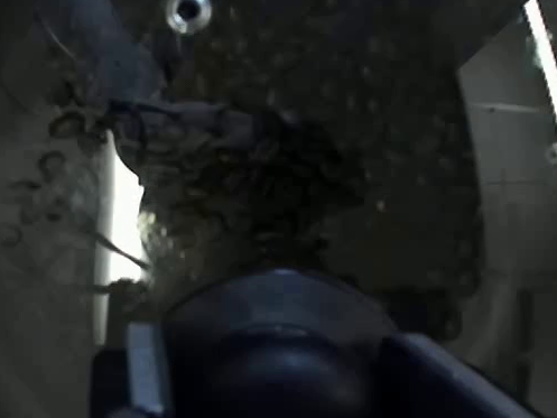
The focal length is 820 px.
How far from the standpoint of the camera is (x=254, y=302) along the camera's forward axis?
16.6 cm

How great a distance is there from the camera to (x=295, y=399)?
15.1cm

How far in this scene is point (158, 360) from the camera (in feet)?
0.477

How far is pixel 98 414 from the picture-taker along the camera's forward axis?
12.4cm

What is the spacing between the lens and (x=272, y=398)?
0.494 feet

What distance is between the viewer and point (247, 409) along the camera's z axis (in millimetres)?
150

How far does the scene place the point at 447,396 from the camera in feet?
0.486
